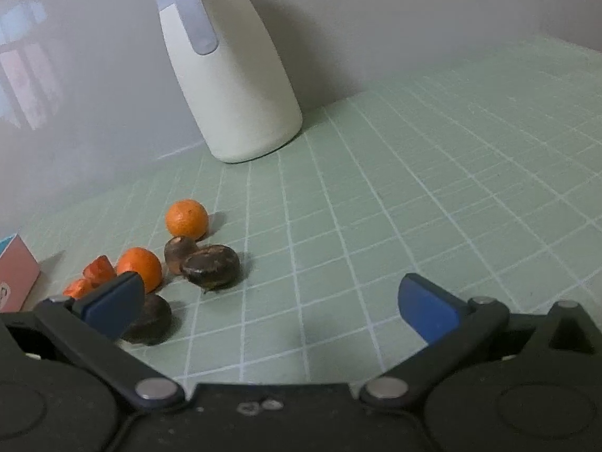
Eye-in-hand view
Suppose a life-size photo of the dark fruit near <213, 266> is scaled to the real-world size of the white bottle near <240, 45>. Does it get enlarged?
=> Yes
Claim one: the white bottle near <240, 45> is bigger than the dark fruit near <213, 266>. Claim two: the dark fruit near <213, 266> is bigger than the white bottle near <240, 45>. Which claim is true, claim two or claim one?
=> Claim one
